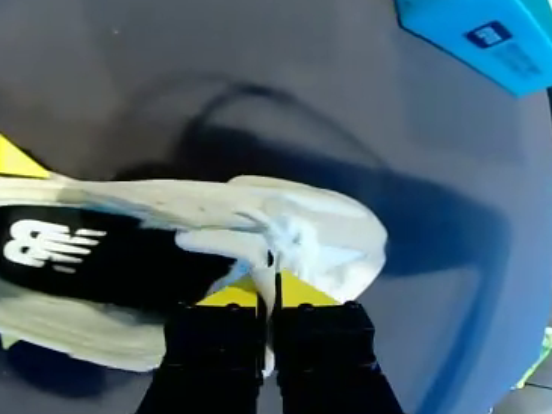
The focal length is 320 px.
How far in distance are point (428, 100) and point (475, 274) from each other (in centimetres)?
24.7

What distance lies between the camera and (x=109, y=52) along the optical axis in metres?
0.186

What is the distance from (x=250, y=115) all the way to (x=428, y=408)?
0.443 m

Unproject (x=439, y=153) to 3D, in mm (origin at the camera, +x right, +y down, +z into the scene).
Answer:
(191, -57, 334)

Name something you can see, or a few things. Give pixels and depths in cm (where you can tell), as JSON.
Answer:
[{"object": "white logo", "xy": [61, 245], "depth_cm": 13.3}, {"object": "tongue", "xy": [253, 239]}]

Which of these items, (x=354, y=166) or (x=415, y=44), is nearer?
(x=354, y=166)

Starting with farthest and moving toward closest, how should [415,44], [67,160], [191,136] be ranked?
[415,44]
[191,136]
[67,160]

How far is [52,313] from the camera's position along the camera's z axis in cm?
12.6

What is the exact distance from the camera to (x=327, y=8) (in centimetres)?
26.7

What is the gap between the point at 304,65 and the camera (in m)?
0.255

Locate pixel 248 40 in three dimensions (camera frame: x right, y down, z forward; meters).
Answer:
(-0.022, -0.134, 0.232)

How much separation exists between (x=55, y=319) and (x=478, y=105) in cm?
52.8

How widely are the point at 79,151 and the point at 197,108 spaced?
9.0 centimetres

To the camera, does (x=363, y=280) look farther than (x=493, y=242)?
No

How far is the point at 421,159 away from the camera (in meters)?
0.319

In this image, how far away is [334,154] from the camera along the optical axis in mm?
268

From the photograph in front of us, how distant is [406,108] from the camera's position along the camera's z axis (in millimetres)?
310

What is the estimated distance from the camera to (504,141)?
42.5cm
